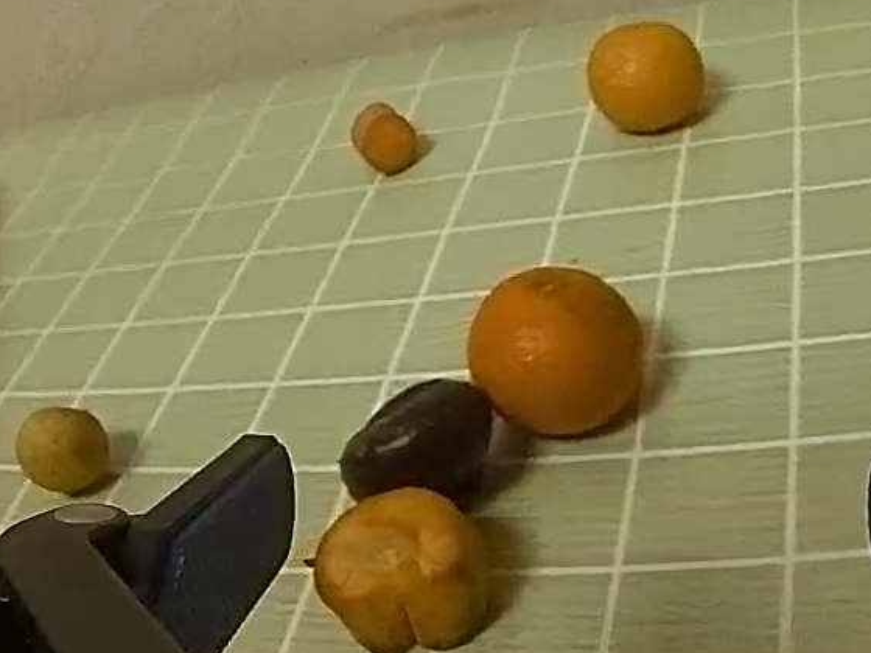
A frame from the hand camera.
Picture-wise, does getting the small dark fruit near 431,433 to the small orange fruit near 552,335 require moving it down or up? Up.
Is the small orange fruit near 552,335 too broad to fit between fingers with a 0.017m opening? Yep.
